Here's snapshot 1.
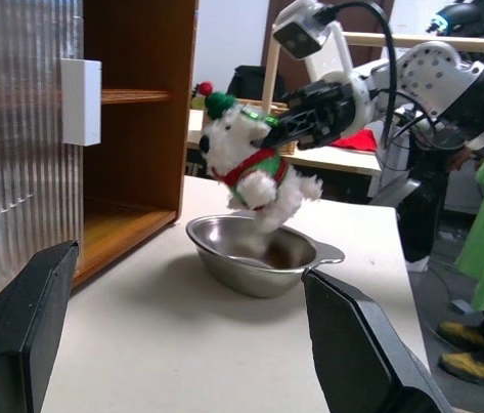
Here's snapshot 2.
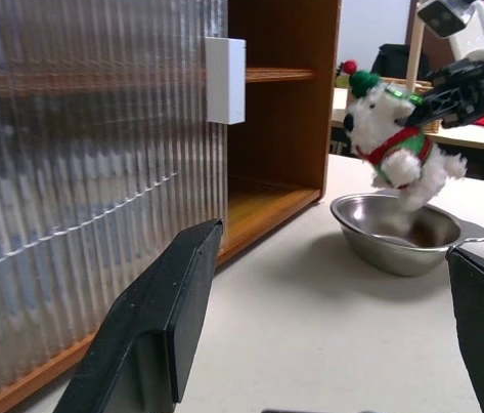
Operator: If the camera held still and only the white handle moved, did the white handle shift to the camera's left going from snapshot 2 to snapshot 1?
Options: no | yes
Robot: yes
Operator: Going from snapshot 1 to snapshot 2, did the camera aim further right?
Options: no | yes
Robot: no
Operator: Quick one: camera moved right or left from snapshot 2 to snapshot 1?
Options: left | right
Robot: right
